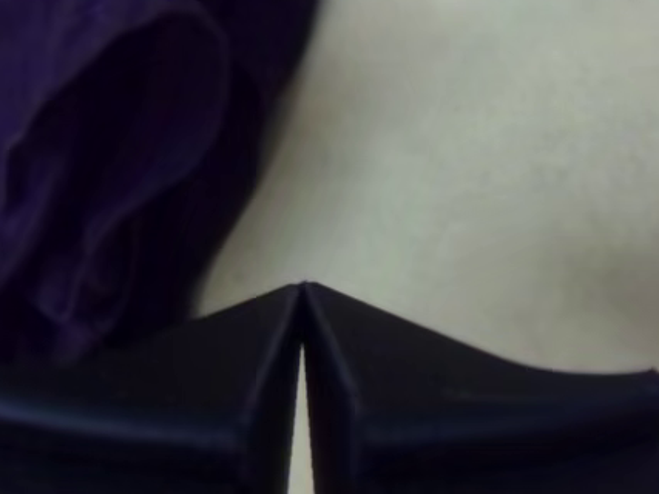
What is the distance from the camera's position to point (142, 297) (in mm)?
191

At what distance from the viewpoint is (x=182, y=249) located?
7.33 inches

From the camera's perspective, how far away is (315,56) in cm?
17.6

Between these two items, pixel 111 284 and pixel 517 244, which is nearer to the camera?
pixel 517 244

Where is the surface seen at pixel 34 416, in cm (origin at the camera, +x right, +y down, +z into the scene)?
(-2.5, 1.6, 3.9)

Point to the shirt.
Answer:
[27,67]

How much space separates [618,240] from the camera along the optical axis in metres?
0.148

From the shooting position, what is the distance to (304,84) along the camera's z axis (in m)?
0.178

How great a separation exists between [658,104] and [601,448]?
0.141m

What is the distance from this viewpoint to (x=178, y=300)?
0.623ft

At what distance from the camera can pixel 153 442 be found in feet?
0.130

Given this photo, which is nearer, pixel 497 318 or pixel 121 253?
pixel 497 318

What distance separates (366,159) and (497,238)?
0.050m

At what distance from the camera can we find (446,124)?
16.4cm

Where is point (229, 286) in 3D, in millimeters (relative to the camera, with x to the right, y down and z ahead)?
(-36, 15, 188)

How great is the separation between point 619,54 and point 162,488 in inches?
6.69

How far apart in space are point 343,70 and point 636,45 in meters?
0.101

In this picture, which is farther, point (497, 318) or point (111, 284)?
point (111, 284)
